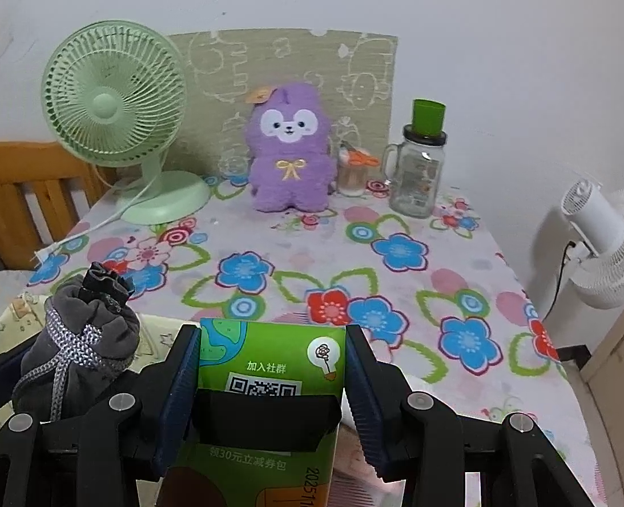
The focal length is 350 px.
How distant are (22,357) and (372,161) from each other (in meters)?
0.533

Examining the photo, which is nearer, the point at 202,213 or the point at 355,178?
the point at 202,213

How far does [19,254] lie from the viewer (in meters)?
0.737

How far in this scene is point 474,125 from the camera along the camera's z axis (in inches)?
24.37

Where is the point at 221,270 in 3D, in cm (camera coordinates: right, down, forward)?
(-11.6, 2.3, 44.2)

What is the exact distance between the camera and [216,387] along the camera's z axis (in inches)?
4.08

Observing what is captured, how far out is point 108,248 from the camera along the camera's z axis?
0.466 metres

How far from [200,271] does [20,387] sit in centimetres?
35.7

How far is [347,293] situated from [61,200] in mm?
677

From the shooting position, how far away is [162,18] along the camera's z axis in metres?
0.482

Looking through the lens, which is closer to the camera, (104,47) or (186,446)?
(186,446)

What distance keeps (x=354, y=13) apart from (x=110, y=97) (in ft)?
1.375

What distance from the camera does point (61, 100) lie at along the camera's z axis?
0.351 metres

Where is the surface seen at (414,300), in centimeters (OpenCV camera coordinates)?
(12.6, 5.7, 41.5)

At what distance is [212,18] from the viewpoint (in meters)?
0.493

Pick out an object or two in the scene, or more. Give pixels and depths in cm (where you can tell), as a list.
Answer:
- small cup (353, 173): 59.2 cm
- purple plush toy (290, 151): 52.9 cm
- white fan (615, 242)
- green lid (428, 119): 48.5 cm
- green soft tissue pack (273, 477): 9.3 cm
- pouch (75, 344): 9.4 cm

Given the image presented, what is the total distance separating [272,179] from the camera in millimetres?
537

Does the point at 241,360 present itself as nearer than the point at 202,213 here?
Yes
